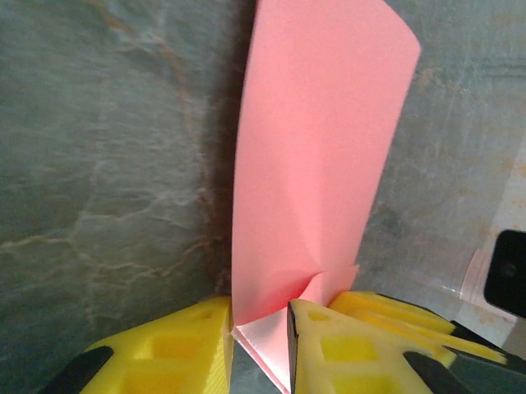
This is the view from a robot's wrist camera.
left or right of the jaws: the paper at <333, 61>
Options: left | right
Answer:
right
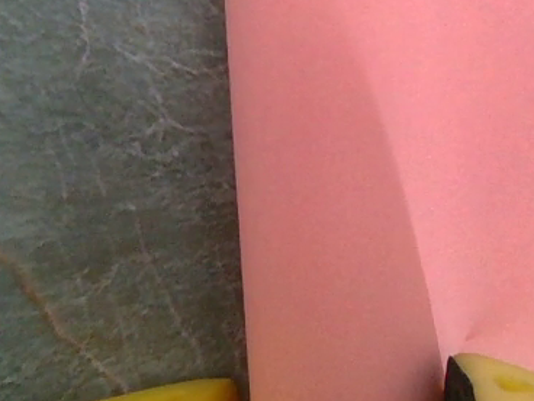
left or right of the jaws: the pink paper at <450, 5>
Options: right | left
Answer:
right
